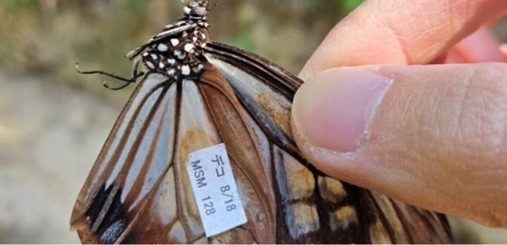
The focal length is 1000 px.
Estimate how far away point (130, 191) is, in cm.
13.4
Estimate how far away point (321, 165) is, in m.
0.139
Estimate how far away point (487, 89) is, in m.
0.138
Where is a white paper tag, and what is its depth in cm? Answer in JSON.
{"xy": [215, 189], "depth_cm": 13.4}
